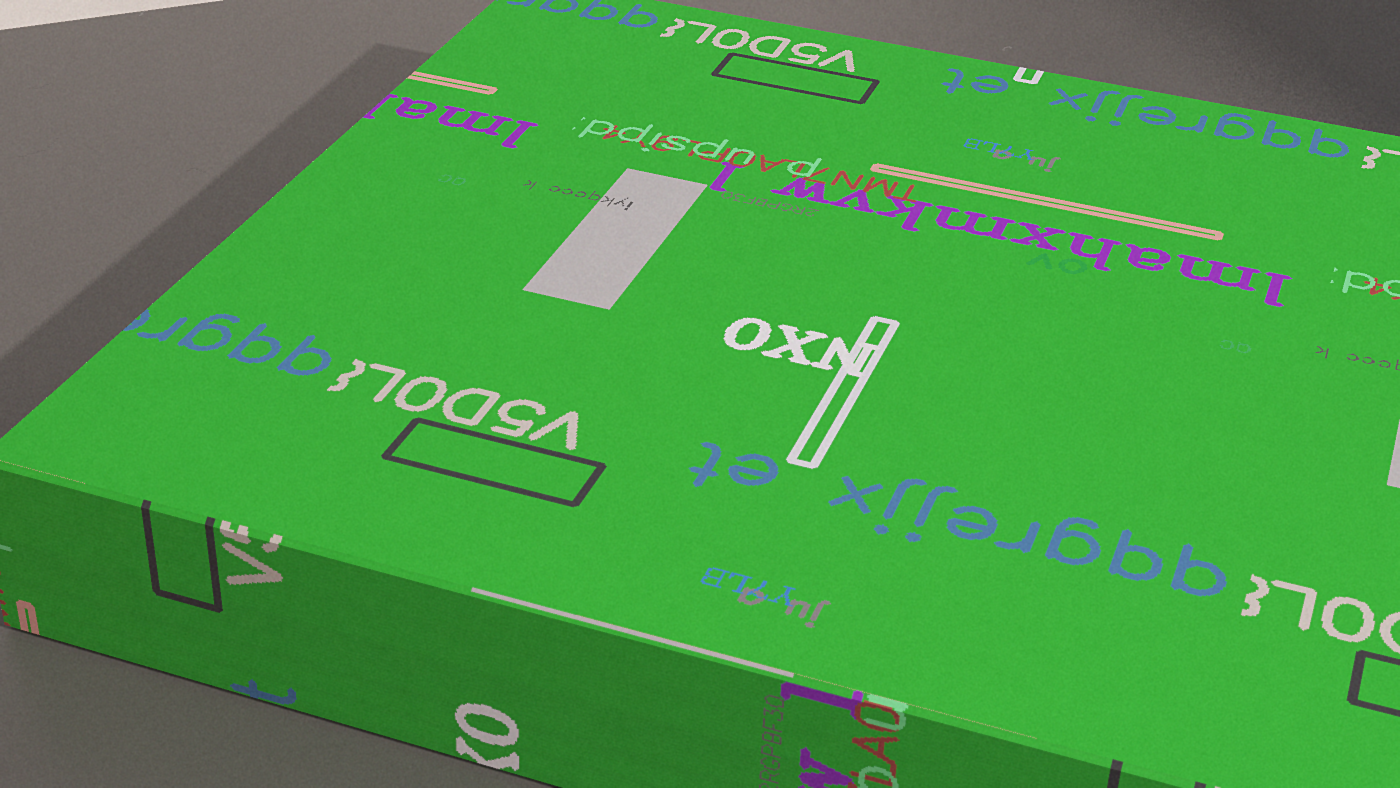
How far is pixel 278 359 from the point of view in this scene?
12.74 inches

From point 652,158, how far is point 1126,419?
4.03 inches

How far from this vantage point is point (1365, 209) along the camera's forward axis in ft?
1.218

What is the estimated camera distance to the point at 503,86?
1.312 feet

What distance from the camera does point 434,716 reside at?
0.296 m

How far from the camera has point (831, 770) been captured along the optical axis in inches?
10.82

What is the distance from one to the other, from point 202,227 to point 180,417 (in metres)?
0.112

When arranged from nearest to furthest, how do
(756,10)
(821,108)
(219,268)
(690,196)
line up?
(219,268)
(690,196)
(821,108)
(756,10)

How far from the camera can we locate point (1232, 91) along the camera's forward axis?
476 mm

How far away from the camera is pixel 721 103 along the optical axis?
0.397 metres

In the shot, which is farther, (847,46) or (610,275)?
(847,46)

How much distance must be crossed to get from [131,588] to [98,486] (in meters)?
0.016

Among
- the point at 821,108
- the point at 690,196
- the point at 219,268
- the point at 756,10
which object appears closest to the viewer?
the point at 219,268

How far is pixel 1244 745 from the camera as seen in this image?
0.857 ft

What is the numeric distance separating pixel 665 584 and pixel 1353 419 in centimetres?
10.7

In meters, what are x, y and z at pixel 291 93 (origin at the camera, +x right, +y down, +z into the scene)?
(-0.085, -0.063, 0.462)

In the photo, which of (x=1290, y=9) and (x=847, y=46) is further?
(x=1290, y=9)

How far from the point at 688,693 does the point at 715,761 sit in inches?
0.43

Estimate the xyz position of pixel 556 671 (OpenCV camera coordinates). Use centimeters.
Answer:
(-1.8, 3.5, 28.3)

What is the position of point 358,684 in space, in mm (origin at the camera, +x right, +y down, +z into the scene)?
(-46, 39, 298)

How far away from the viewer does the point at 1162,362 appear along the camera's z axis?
0.330 m

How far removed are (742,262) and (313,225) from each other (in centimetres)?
6.9
